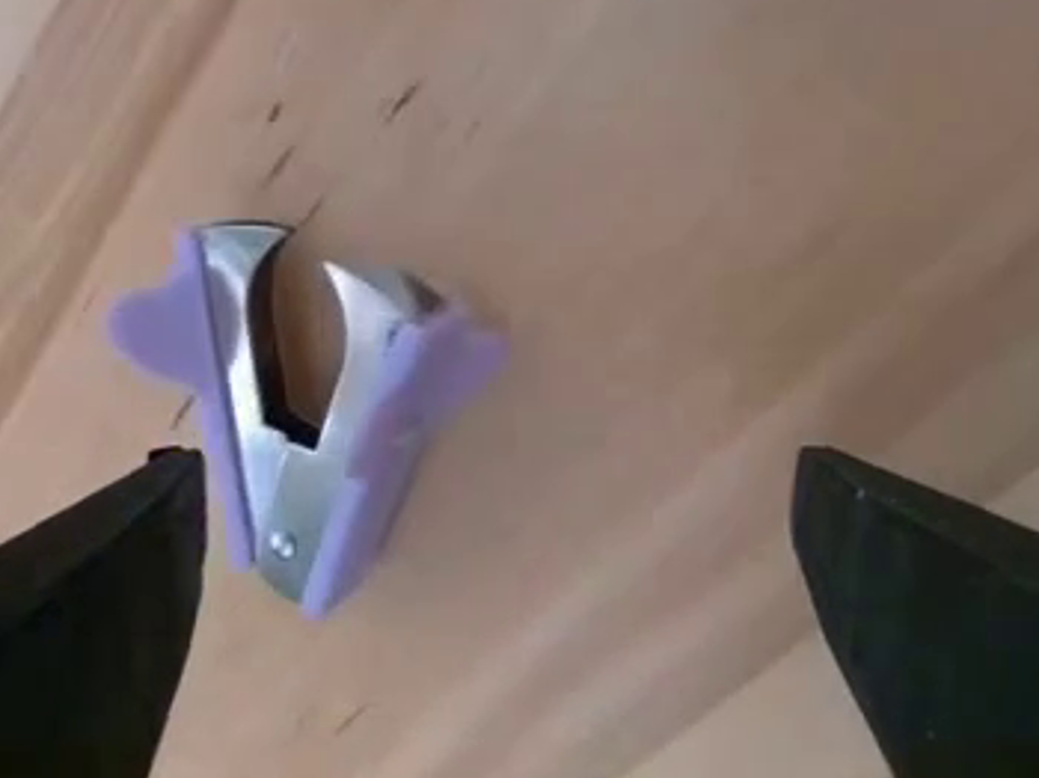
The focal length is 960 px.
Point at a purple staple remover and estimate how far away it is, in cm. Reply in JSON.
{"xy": [307, 482], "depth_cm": 12.9}
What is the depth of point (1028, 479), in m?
0.11
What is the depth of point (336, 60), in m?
0.13
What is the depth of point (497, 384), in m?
0.13
